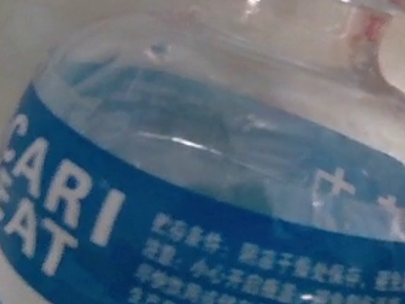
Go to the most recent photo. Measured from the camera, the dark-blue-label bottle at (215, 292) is 5.7 centimetres away.
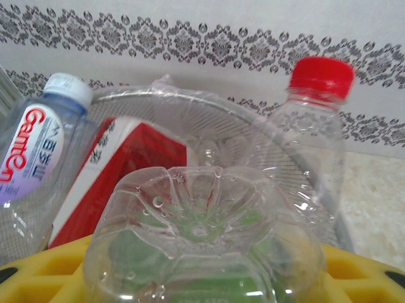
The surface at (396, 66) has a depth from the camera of 36.7 centimetres.
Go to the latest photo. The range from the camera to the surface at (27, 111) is 15.4 centimetres.
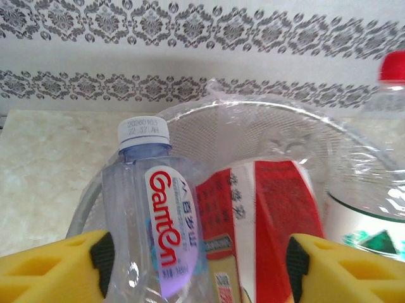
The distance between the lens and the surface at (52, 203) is 41.7 centimetres.
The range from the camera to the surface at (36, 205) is 41.2 centimetres.
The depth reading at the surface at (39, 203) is 41.4 centimetres.
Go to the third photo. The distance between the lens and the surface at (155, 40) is 37.2 centimetres.
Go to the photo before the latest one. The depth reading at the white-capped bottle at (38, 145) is 15.0 centimetres.
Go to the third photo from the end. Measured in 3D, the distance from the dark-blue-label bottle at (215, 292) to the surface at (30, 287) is 2.2 centimetres.
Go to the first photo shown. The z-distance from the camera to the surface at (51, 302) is 6.1 centimetres.
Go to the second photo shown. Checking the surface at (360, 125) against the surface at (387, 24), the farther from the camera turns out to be the surface at (360, 125).
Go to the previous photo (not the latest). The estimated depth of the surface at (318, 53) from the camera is 36.9 centimetres.
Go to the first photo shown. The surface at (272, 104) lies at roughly 6.5 centimetres from the camera.
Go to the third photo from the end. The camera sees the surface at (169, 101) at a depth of 6.4 centimetres.
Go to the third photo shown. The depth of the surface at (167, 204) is 13.1 centimetres.
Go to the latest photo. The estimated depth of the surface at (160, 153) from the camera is 14.6 centimetres.
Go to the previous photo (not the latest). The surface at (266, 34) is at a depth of 36.1 centimetres.
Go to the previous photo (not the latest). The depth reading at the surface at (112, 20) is 37.9 centimetres.
